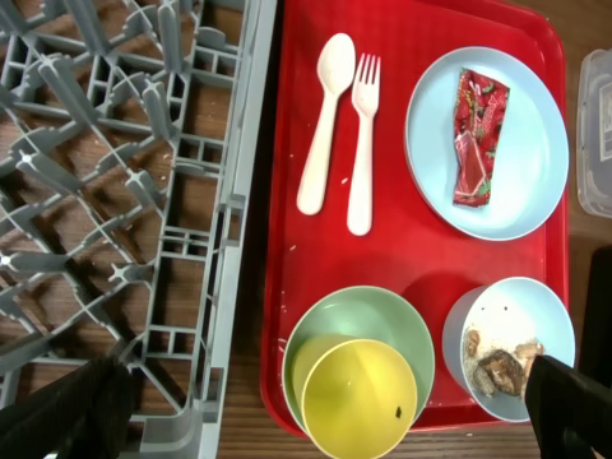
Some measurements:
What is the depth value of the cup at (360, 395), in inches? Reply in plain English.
The estimated depth of the cup at (360, 395) from the camera is 12.2in.

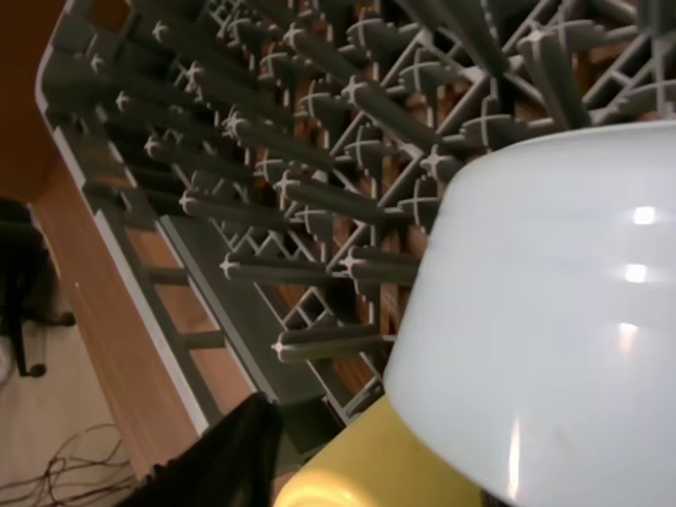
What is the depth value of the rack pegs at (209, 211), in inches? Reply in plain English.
The estimated depth of the rack pegs at (209, 211) from the camera is 10.4in.

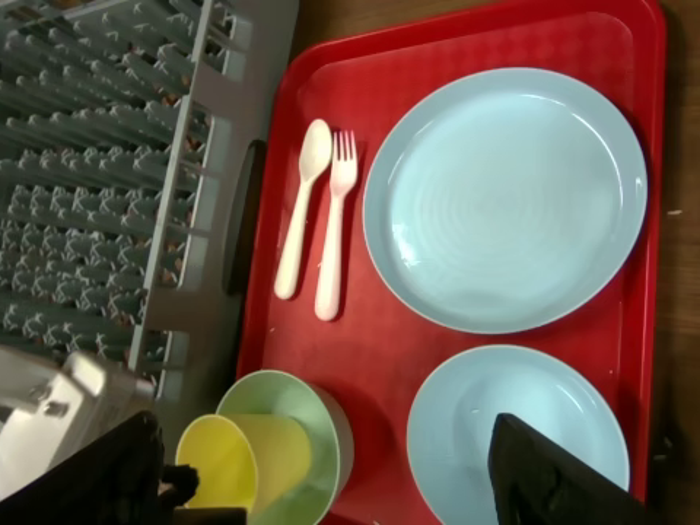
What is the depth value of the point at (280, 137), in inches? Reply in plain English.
The estimated depth of the point at (280, 137) from the camera is 17.1in.

